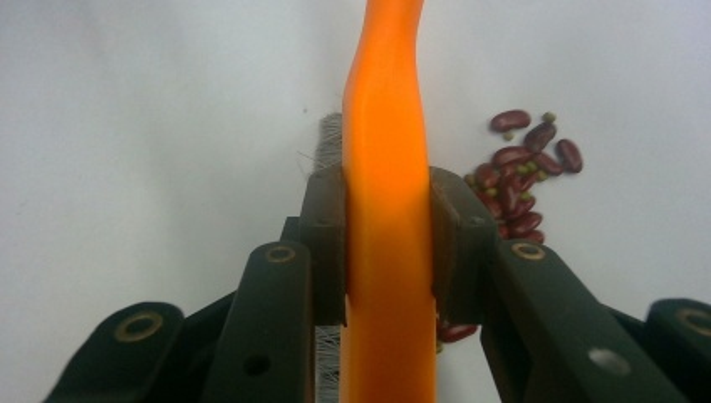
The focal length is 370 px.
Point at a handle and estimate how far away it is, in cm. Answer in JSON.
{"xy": [389, 126], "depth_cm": 8.0}
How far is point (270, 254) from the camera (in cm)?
7.3
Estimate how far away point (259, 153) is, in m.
0.167
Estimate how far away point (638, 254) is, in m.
0.145
